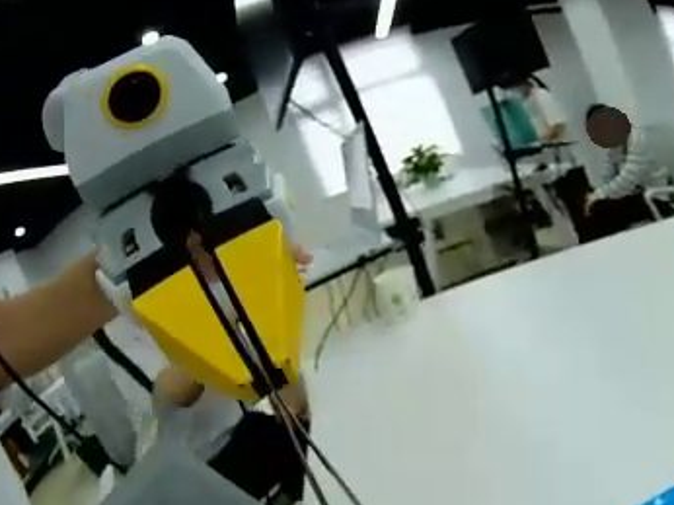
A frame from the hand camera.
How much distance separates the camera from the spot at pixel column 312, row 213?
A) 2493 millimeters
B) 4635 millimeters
B
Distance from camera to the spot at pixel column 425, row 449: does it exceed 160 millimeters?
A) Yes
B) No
A
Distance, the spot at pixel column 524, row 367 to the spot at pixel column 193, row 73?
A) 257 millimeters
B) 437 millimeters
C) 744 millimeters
B
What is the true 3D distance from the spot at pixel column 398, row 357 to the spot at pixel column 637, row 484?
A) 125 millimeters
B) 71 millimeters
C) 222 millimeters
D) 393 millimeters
D
